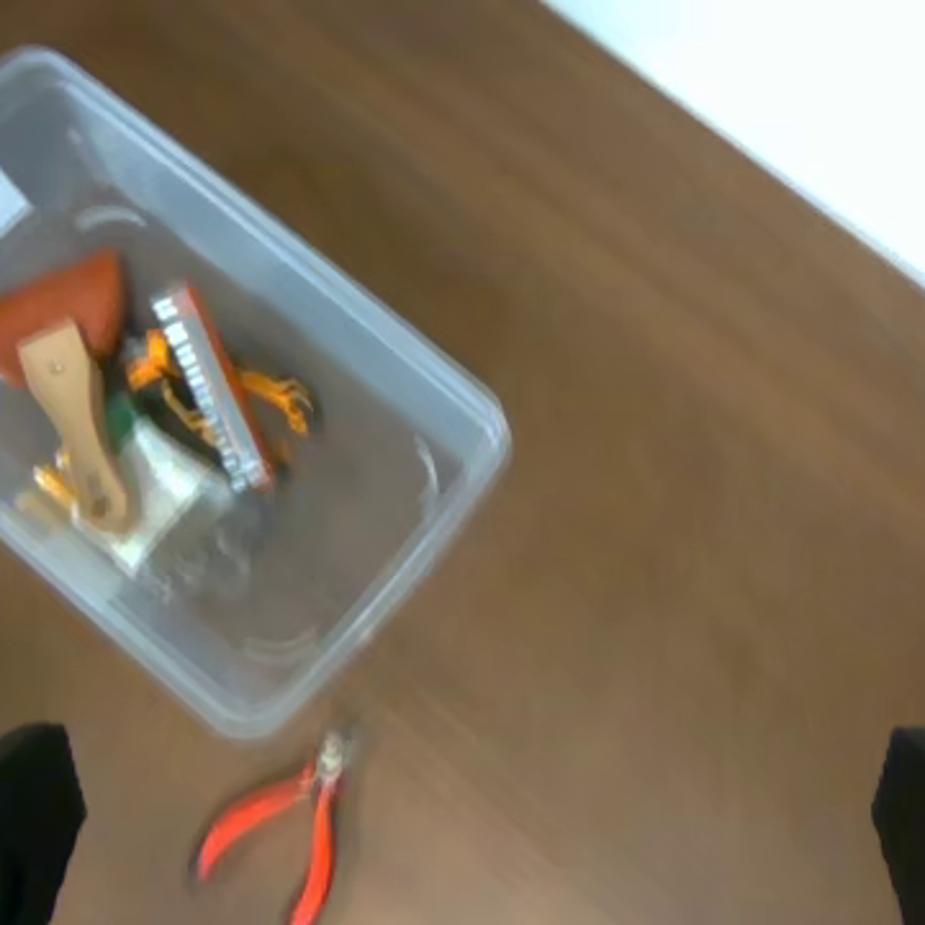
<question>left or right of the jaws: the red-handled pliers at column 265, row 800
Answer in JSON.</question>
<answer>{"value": "left"}</answer>
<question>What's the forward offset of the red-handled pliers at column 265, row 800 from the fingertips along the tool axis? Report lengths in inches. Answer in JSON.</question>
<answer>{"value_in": 9.6}</answer>
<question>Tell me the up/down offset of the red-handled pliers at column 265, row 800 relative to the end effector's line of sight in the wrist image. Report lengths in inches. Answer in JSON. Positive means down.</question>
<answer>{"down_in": 10.5}</answer>
